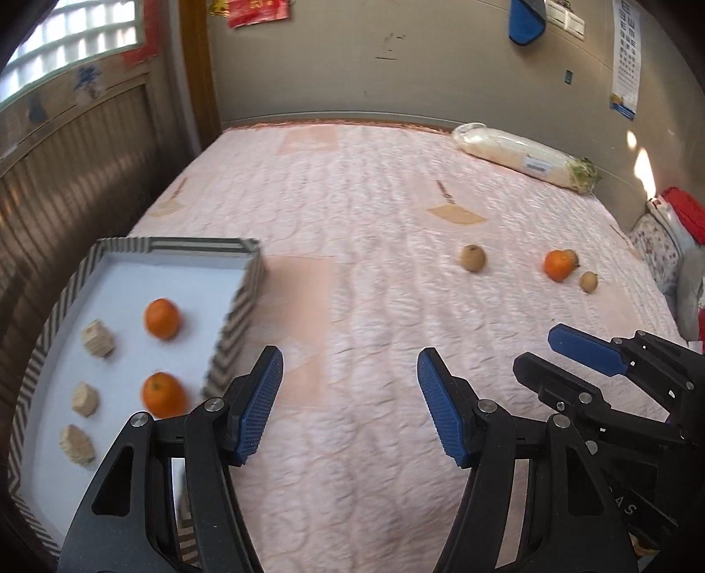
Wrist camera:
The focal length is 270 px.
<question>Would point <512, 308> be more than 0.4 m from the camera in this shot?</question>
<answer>No</answer>
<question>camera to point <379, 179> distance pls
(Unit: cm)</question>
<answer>34.2 cm</answer>
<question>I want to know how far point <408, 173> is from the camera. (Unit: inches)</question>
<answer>14.2 in</answer>
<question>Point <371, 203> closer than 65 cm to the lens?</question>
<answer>Yes</answer>
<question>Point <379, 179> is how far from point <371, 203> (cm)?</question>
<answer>6.2 cm</answer>
